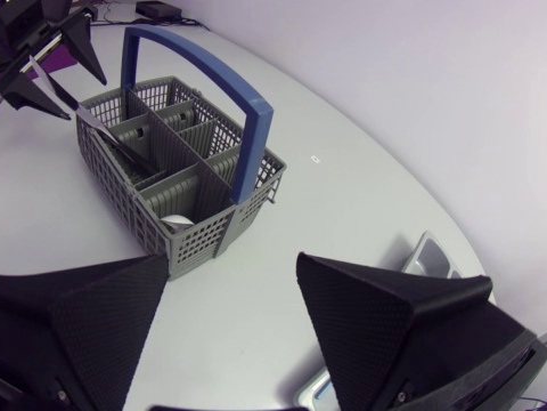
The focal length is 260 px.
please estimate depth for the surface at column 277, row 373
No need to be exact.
250 millimeters
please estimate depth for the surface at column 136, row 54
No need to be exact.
234 millimeters
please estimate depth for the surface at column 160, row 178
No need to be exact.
287 millimeters
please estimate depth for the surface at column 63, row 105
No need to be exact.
362 millimeters
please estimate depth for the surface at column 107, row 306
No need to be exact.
53 millimeters
